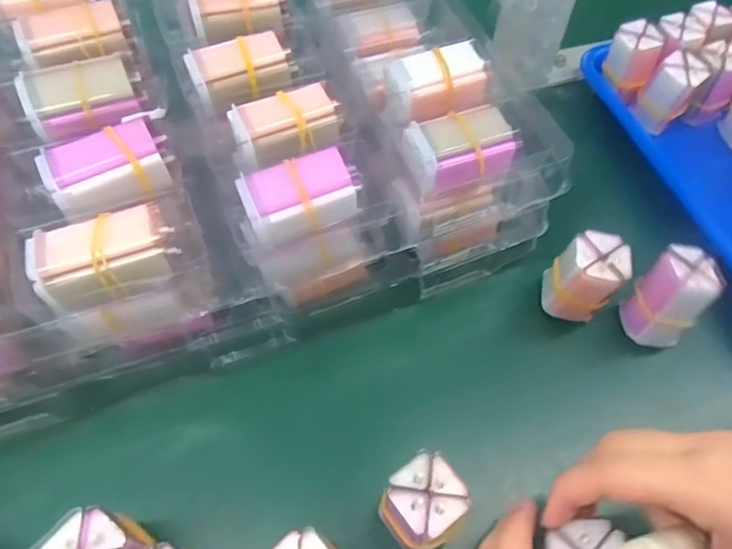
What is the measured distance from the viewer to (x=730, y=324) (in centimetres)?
37.6

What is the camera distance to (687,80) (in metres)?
0.402

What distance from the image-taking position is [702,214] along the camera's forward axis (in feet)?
1.271

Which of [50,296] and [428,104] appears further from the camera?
[428,104]

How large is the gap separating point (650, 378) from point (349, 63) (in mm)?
298

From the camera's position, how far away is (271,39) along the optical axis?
1.146 ft

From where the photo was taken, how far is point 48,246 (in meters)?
0.274

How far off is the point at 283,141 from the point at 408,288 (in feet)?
0.405

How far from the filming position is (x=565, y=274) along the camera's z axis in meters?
0.344

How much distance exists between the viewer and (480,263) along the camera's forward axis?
15.26 inches

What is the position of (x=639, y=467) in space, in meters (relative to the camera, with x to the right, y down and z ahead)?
(0.110, 0.078, 0.225)

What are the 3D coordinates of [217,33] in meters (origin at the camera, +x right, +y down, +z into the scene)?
(-0.093, -0.151, 0.370)

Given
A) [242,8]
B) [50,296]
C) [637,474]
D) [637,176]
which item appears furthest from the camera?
[637,176]

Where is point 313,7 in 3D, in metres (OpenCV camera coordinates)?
(-0.039, -0.203, 0.442)

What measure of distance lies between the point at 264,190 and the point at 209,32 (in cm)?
14.3

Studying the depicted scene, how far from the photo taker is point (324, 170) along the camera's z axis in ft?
0.967

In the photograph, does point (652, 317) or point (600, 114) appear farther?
point (600, 114)

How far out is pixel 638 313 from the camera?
34.7 cm

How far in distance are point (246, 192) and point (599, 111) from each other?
1.067 ft

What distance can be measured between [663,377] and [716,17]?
0.291 metres

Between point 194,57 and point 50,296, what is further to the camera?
point 194,57

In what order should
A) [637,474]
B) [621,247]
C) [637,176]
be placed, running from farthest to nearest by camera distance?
1. [637,176]
2. [621,247]
3. [637,474]
